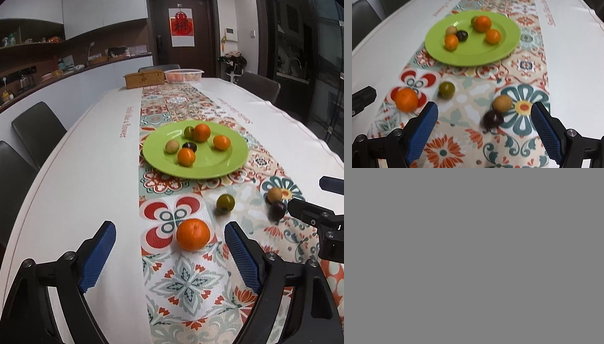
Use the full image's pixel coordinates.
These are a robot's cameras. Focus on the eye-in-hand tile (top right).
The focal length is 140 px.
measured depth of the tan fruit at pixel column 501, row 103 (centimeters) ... 19
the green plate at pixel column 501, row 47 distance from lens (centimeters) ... 28
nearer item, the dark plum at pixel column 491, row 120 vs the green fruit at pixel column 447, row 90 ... dark plum
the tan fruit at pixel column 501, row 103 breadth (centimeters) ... 3
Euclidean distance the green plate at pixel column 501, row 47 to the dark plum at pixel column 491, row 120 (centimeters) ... 15
